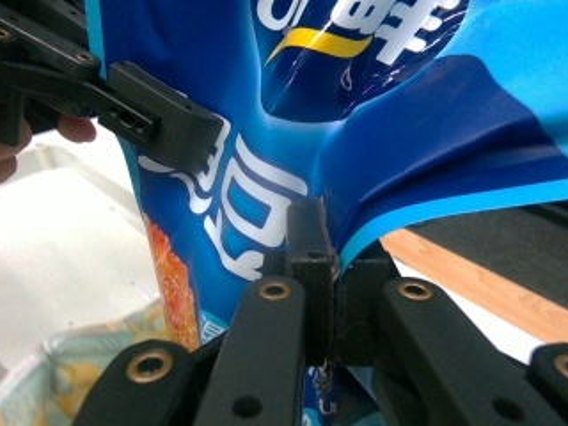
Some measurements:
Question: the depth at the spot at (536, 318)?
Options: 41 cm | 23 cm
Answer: 41 cm

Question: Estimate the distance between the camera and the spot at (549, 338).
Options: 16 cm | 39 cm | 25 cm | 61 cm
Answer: 39 cm

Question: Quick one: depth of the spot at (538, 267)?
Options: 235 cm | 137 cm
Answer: 137 cm

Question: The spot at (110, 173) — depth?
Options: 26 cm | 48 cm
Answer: 48 cm

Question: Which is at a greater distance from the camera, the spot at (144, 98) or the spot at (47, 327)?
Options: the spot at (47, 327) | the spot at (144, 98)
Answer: the spot at (47, 327)

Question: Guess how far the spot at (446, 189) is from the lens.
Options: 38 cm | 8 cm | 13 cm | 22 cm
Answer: 8 cm

